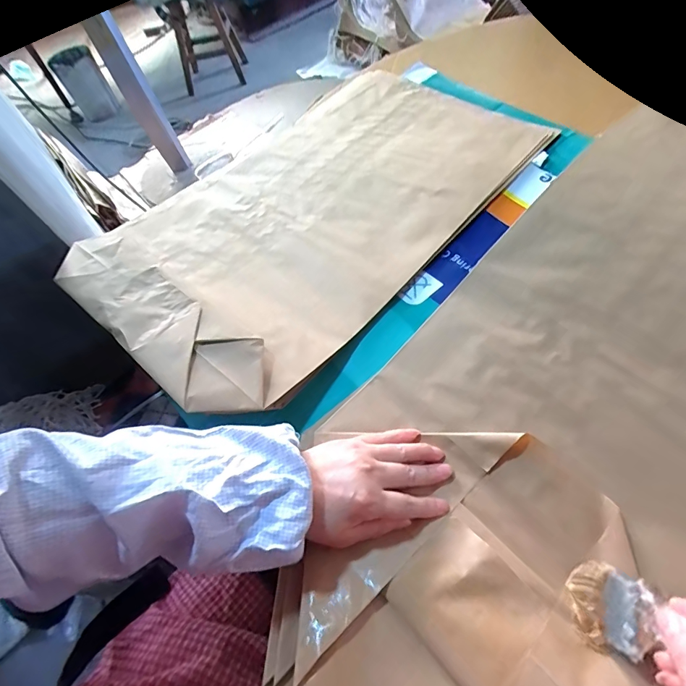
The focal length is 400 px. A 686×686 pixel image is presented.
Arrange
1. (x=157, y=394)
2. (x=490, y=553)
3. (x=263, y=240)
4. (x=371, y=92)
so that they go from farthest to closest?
1. (x=371, y=92)
2. (x=157, y=394)
3. (x=263, y=240)
4. (x=490, y=553)

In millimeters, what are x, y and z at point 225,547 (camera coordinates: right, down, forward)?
(-83, 145, 285)

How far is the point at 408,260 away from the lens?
1.645 feet

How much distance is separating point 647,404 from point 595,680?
0.207 meters

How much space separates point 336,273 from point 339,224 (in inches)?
3.59

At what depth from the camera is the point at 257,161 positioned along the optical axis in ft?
2.113

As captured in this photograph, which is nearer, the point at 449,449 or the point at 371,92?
the point at 449,449

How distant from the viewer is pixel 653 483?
0.322m

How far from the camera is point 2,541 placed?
0.229 meters

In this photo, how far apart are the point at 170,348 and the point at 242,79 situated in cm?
190.9

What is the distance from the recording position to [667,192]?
0.387 meters

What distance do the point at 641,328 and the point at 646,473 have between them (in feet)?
0.407

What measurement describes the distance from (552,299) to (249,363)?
0.977ft

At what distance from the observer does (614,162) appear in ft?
1.320

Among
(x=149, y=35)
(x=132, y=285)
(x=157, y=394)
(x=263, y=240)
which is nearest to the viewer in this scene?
(x=132, y=285)

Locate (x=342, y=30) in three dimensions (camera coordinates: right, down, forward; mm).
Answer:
(-1, -1286, 1657)

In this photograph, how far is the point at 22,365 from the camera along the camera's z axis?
625mm

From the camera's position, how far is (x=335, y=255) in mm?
507

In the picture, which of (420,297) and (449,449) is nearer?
(449,449)

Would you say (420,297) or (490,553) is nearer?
(490,553)

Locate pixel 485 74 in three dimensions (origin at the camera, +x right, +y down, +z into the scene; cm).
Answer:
(27.4, -51.4, 77.4)

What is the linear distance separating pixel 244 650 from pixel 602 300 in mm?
461

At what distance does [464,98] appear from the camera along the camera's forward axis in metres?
0.672
